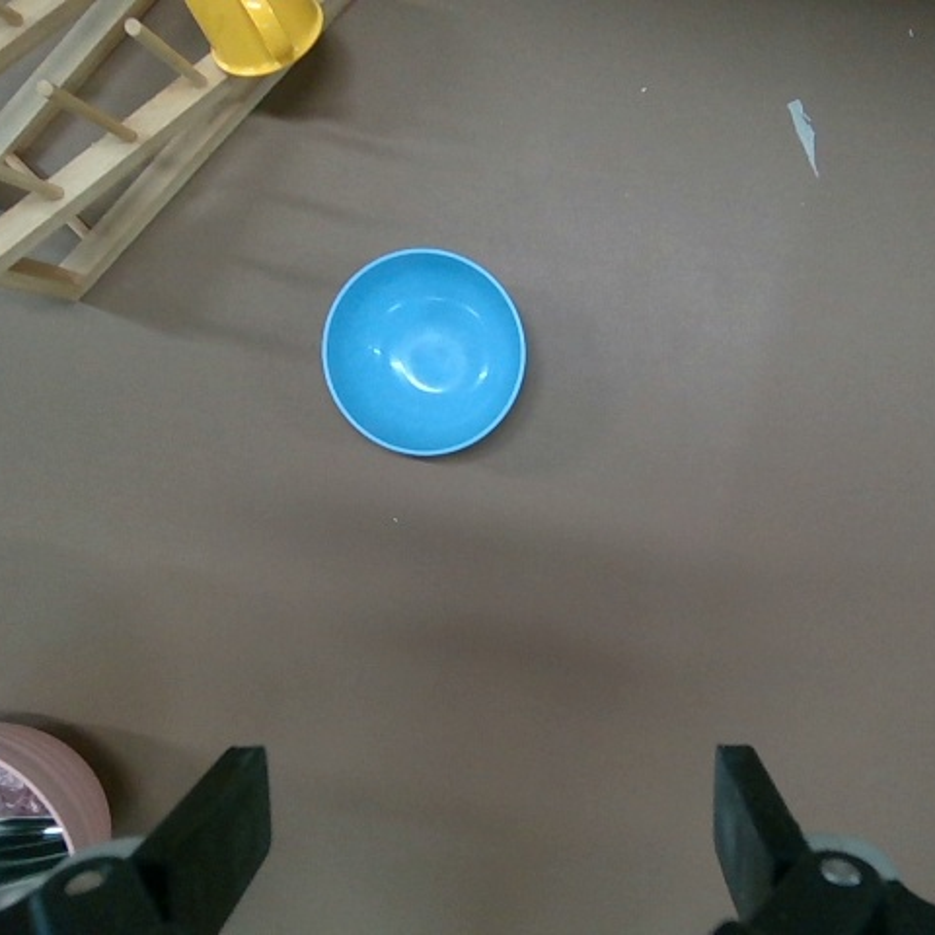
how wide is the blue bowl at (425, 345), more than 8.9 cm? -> yes
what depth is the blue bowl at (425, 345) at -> about 53.3 cm
